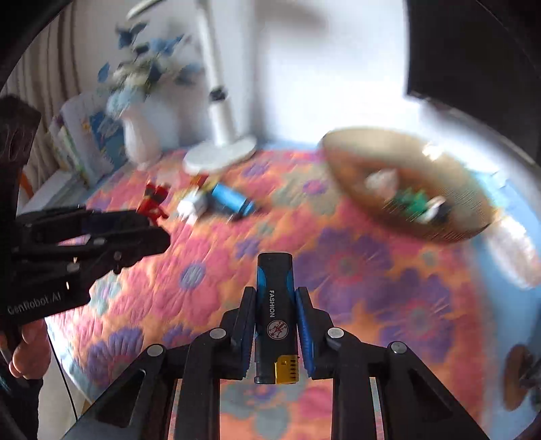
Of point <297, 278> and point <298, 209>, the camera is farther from point <298, 209>.
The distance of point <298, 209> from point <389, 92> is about 0.34 m.
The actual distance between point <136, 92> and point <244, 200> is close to 0.37 m.
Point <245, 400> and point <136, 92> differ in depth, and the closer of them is point <245, 400>.
